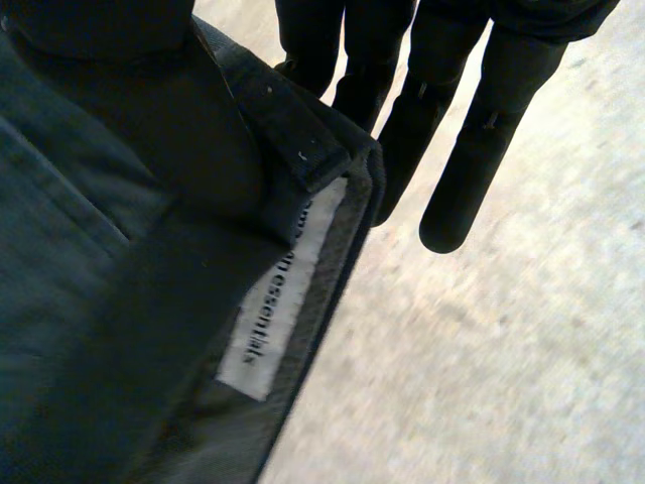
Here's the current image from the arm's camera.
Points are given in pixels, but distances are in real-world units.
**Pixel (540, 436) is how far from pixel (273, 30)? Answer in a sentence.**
The distance is about 88.4 centimeters.

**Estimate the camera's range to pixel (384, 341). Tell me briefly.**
Close to 63.5 centimeters.

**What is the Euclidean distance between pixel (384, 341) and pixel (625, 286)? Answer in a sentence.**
That's roughly 38.0 centimeters.

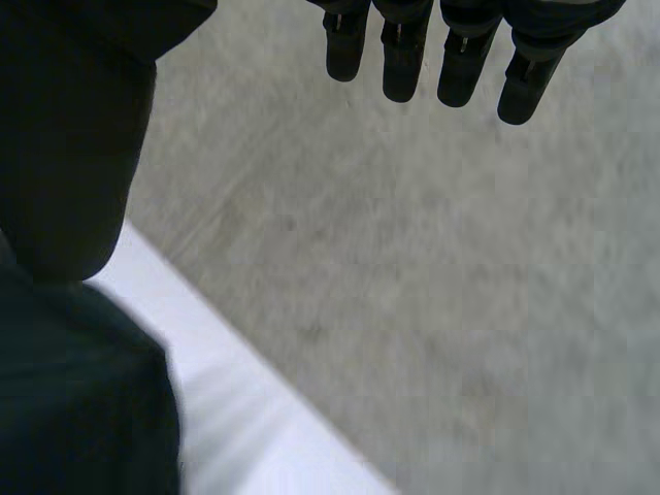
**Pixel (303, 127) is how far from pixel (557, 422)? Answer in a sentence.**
The distance is about 45.5 centimeters.

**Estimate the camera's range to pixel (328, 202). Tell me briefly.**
Close to 50.9 centimeters.

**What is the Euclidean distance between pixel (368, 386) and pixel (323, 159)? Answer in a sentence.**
That's roughly 28.5 centimeters.

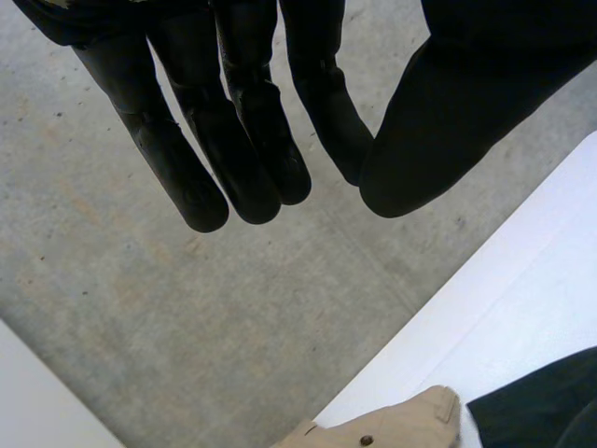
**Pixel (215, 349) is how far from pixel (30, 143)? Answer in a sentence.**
The distance is about 49.2 centimeters.

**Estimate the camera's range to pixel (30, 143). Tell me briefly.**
Close to 63.5 centimeters.

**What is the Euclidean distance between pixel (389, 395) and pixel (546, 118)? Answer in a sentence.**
That's roughly 74.3 centimeters.

